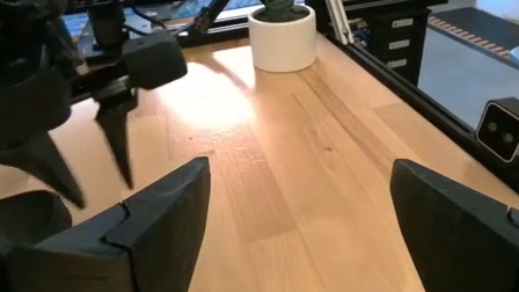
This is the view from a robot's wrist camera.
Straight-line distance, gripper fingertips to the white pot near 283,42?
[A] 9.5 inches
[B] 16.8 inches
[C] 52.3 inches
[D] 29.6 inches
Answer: B
